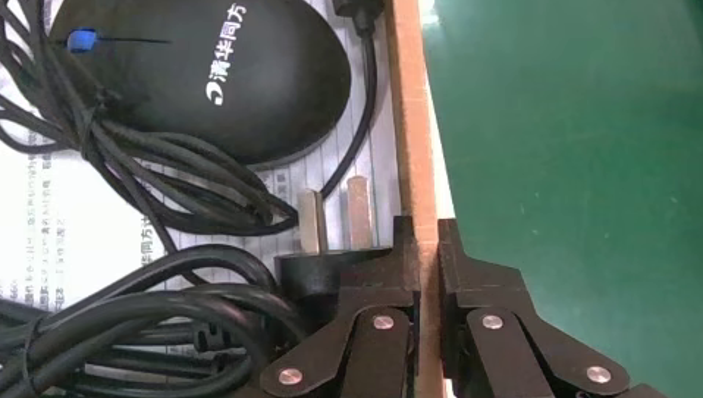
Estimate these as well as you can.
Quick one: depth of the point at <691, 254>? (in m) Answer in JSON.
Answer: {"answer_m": 0.729}
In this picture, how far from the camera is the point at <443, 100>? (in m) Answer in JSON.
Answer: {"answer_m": 0.790}
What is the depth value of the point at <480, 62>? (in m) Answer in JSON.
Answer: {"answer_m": 0.795}
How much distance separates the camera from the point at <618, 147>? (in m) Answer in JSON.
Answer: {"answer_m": 0.763}
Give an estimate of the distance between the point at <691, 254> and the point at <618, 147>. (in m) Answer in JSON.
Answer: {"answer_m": 0.154}
